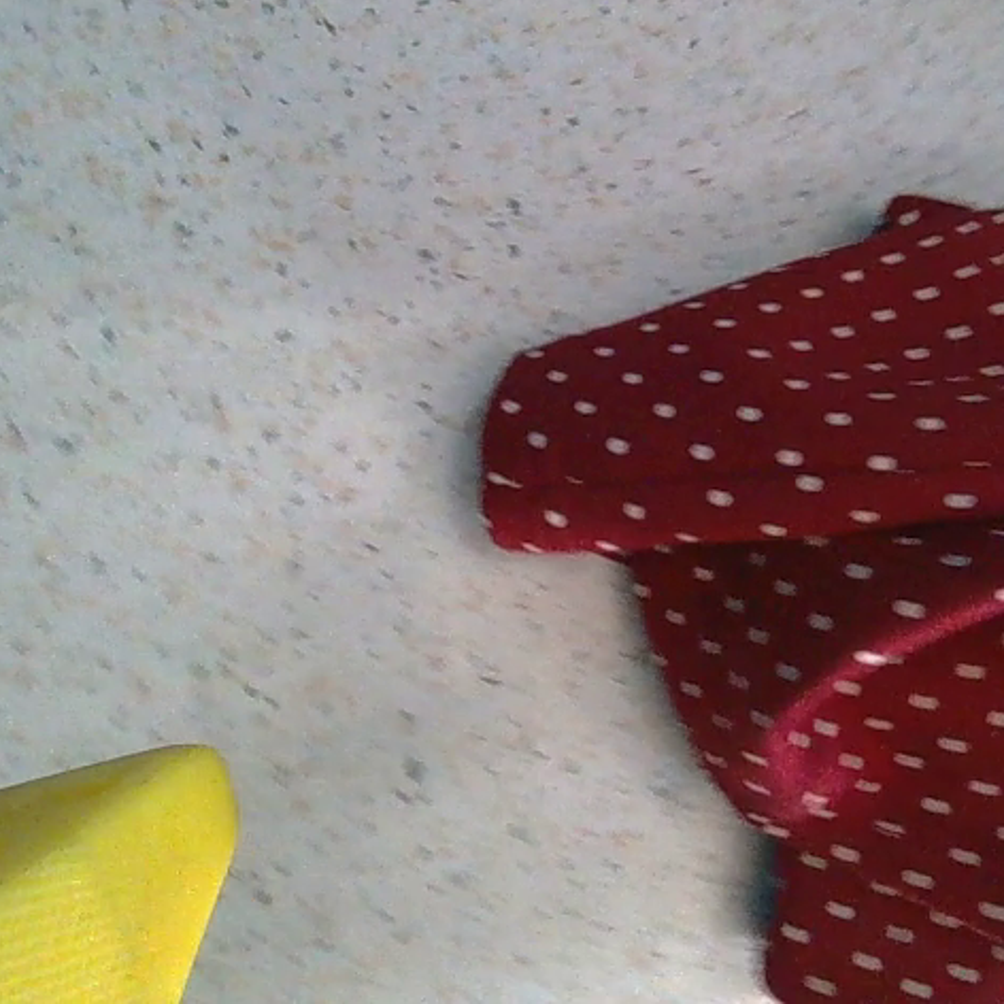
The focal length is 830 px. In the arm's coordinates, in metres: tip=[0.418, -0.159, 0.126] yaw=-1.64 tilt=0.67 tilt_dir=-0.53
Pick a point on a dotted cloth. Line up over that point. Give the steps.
Dotted cloth: at (945, 488)
Spot straight below the gripper: (485, 684)
Error right in the picture ≈ 0.076 m
Error up in the picture ≈ 0.042 m
Picture right, in the arm's axes = (cos(yaw), sin(yaw)) = (cos(-1.64), sin(-1.64)) = (-0.069, -0.998)
Picture up, in the arm's axes = (-sin(yaw), cos(yaw)) = (0.998, -0.069)
Move = error right × picture right + error up × picture up = 0.076 × (-0.069, -0.998) + 0.042 × (0.998, -0.069) = (0.037, -0.079) m
Target = tip + move = (0.418, -0.159) + (0.037, -0.079) = (0.455, -0.238) m
Distance to move = √(0.037² + (-0.079)²) = 0.087 m
Already lined up (within 0.02 m)? 0.087 ≥ 0.02, so no
